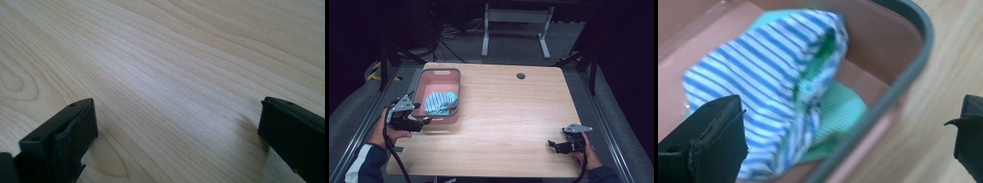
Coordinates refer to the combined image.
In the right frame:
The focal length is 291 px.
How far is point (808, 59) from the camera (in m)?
0.218
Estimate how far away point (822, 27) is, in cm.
21.6
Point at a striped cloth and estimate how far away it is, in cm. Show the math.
Position in the image: (768, 76)
Endpoints: (743, 32), (816, 133)
Size in pixels = √((816 - 743)² + (133 - 32)²) = 125 px
Physical size ≈ 9.8 cm
Depth = focal length × physical size / size in pixels = 291 × 9.8 / 125 = 22.8 cm
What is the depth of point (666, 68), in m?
0.298
